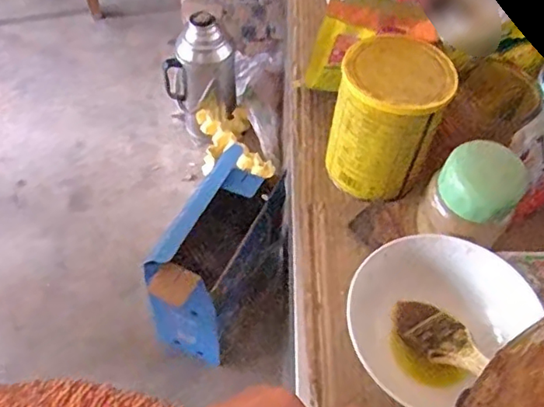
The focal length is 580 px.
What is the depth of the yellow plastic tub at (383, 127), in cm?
55.6
